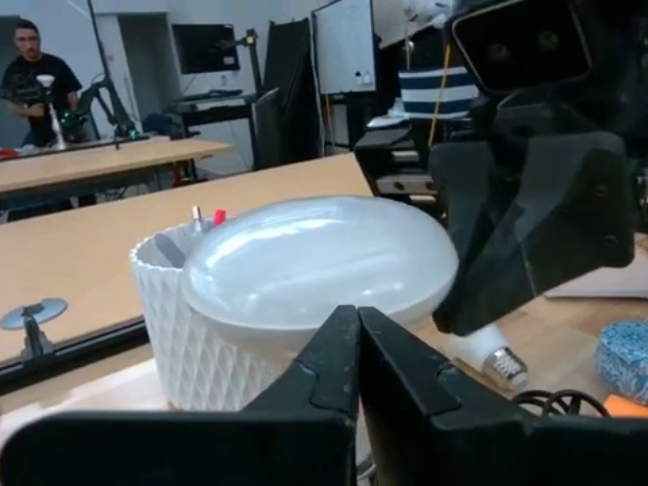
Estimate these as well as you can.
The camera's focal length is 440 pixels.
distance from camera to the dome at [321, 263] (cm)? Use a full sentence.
The dome at [321, 263] is at a depth of 13.6 centimetres.
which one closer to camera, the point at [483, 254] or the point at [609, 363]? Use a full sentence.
Depth-wise, of the point at [483, 254] and the point at [609, 363], the nearer is the point at [483, 254].
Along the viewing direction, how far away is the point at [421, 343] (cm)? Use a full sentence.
The distance between the lens and the point at [421, 343] is 8.1 centimetres.
